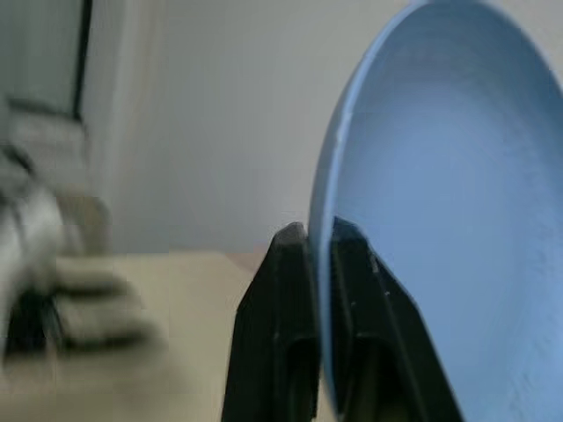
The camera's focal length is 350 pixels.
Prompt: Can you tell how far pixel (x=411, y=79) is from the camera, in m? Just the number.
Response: 0.126

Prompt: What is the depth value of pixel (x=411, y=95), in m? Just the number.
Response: 0.128

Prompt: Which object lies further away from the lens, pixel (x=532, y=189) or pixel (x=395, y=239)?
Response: pixel (x=532, y=189)

